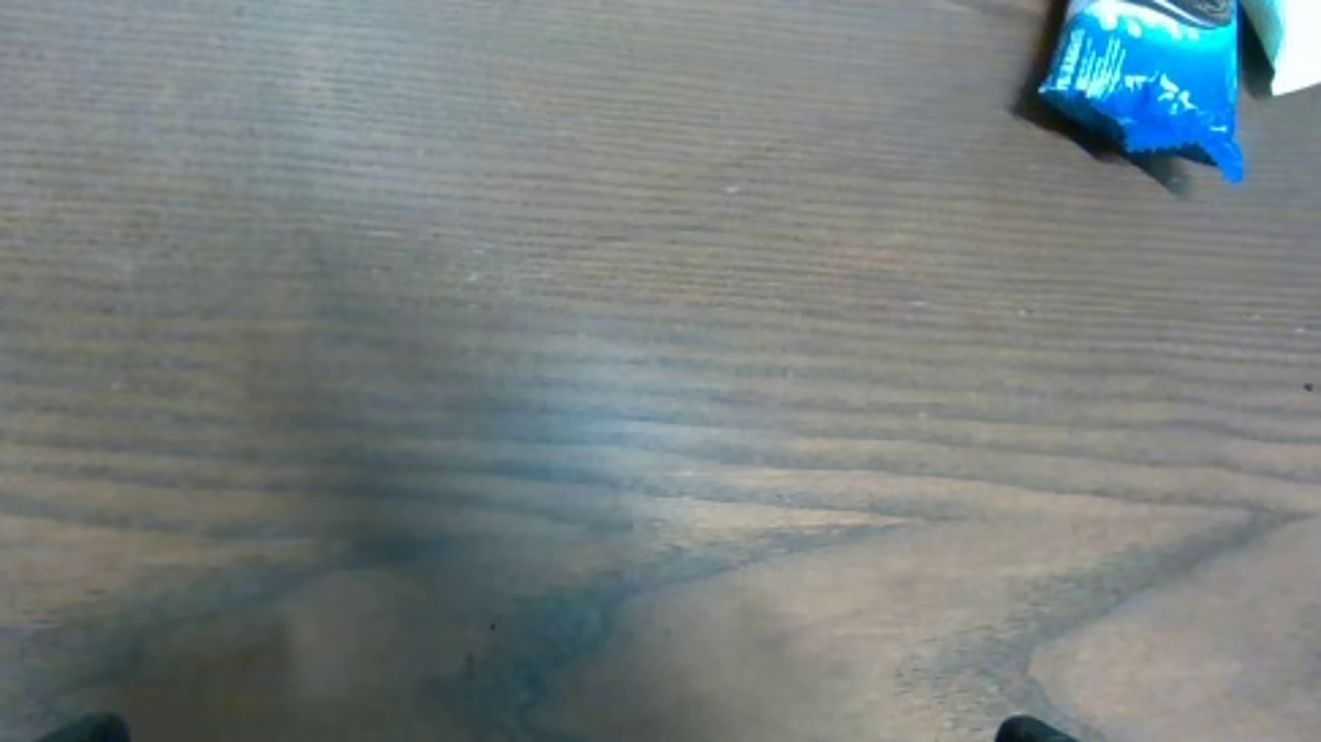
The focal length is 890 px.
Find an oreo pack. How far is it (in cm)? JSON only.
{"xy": [1140, 80], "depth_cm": 26.3}
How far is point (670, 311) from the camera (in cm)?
22.2
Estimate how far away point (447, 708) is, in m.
0.173
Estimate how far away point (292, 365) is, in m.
0.199
